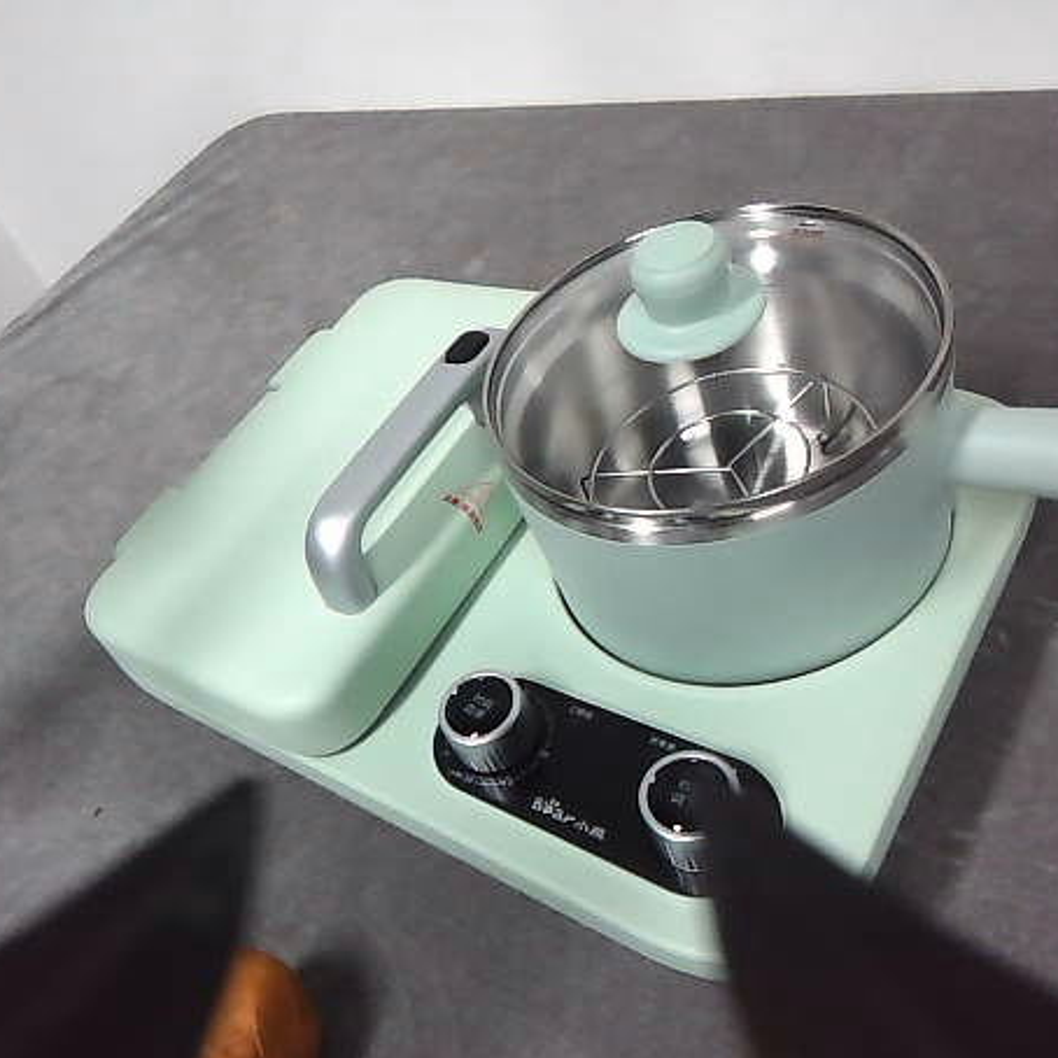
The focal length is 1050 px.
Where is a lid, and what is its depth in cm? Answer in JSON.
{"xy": [728, 367], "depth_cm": 35.6}
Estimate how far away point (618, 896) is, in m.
0.338
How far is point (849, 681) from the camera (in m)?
0.359
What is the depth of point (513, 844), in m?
0.363
